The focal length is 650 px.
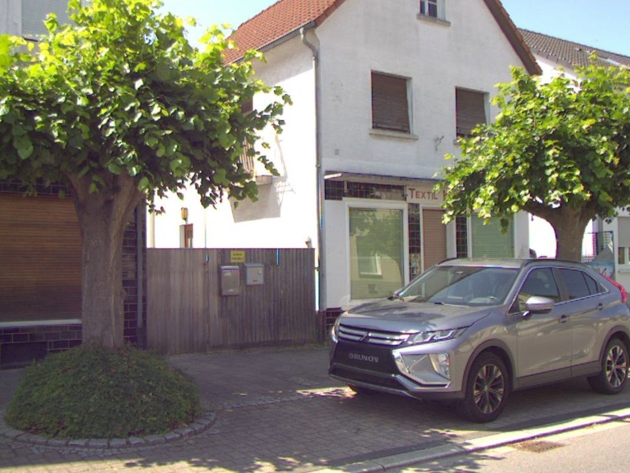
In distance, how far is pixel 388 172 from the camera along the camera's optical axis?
1363 cm

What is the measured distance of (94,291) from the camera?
6.27 metres

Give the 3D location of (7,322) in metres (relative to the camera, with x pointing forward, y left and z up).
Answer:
(8.91, 4.50, -1.21)

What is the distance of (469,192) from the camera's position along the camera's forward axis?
11.9m

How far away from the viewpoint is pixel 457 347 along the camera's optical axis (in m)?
6.84

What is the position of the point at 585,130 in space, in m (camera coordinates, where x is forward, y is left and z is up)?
(10.60, -3.95, 1.51)

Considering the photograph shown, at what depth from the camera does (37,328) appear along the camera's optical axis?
29.9ft

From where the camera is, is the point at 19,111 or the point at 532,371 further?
the point at 532,371

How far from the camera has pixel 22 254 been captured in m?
9.16

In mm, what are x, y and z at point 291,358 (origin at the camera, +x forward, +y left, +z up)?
(10281, 387, -1843)

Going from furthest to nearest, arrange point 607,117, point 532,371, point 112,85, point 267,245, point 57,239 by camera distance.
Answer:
point 267,245 → point 607,117 → point 57,239 → point 532,371 → point 112,85

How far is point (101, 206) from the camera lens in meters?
6.35

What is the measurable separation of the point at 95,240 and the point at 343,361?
292 cm

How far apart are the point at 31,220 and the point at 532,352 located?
6975 mm

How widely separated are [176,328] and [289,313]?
7.84ft

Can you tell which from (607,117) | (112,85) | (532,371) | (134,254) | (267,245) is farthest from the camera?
(267,245)

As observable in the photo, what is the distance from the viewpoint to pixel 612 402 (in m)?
8.14

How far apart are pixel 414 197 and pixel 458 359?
25.6 feet

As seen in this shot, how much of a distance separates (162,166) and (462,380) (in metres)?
3.63

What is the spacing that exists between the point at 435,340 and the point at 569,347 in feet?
6.94

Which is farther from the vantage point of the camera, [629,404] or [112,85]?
[629,404]

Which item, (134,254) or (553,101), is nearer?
(134,254)

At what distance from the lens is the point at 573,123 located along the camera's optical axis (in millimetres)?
10297
